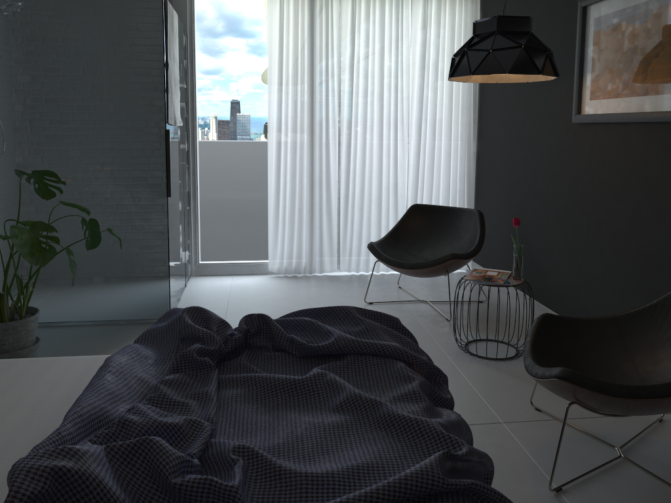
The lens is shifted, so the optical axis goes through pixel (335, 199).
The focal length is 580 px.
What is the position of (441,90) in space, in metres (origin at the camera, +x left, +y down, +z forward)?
(-0.93, -0.95, 5.04)

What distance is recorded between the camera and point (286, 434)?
4.77ft

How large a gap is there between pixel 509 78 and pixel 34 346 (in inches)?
121

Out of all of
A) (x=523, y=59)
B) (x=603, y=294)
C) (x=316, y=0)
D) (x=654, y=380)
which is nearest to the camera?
(x=654, y=380)

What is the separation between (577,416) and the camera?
263cm

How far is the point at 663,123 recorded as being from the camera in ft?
9.09

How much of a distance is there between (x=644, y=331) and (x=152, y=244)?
2842 mm

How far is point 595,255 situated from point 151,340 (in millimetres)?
2525

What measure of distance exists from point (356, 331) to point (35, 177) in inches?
86.5

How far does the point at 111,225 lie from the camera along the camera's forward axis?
372cm

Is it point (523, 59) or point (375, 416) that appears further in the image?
point (523, 59)

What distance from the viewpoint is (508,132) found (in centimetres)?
449

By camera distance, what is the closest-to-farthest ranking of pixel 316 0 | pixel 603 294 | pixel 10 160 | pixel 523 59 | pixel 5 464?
pixel 5 464
pixel 523 59
pixel 603 294
pixel 10 160
pixel 316 0

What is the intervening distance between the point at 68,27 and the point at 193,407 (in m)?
2.82

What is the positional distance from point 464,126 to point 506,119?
0.58 m

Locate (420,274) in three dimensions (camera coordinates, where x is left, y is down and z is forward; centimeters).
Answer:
(-58, 51, 398)

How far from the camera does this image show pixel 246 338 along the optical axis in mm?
1959

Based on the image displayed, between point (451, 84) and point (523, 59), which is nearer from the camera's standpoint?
point (523, 59)

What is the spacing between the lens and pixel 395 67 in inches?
195

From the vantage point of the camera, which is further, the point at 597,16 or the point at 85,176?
the point at 85,176

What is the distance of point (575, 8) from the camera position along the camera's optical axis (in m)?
3.54

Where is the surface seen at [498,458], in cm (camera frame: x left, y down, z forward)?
(-64, 102, 229)

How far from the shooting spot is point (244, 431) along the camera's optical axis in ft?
4.91
